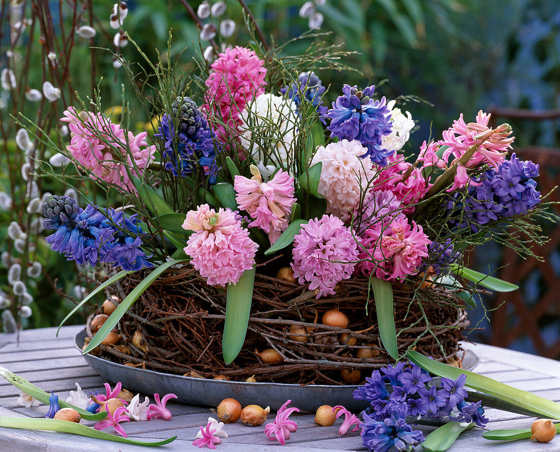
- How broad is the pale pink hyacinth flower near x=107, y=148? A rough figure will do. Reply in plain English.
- My estimate is 60 mm.
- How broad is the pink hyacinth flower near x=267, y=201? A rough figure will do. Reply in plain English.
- My estimate is 53 mm.
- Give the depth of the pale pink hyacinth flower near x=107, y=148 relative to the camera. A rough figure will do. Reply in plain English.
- Around 989 mm.
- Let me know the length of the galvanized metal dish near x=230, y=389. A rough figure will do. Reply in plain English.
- I'd guess 406 mm.
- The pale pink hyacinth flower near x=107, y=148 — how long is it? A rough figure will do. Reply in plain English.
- I'd say 109 mm.
